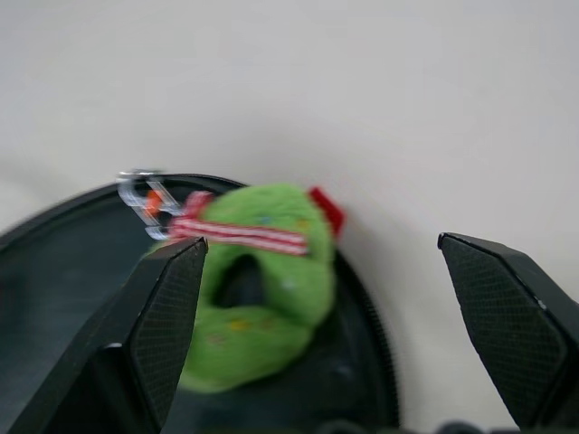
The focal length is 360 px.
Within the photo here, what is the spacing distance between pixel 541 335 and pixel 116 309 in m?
0.08

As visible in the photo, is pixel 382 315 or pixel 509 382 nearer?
pixel 509 382

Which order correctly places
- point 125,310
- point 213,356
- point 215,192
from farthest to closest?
point 215,192 > point 213,356 > point 125,310

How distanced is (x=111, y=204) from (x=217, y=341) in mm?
93

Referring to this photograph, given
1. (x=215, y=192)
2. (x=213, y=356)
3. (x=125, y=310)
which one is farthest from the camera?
(x=215, y=192)

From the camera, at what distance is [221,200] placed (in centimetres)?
14.4

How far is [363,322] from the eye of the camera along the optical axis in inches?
5.27

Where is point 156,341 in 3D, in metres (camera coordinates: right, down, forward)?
(-0.025, 0.024, 0.068)

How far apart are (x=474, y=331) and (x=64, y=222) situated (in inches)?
6.79

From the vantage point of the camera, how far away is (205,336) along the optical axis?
0.372 ft

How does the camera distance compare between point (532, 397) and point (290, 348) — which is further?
point (290, 348)

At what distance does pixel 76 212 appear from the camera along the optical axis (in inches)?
6.61

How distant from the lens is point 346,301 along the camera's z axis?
13.8cm

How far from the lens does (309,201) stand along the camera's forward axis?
140 millimetres

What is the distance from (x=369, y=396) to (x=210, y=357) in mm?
57

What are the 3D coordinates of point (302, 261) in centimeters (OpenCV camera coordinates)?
(0.6, 1.6, 12.7)

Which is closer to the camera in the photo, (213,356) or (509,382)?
(509,382)

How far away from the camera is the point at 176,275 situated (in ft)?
0.26

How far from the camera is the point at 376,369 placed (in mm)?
126

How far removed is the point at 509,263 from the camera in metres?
0.07

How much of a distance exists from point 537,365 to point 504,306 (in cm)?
1.3

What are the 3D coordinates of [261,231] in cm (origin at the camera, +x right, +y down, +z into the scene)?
(-0.8, 0.5, 12.8)

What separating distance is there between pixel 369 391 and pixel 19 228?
0.17 m
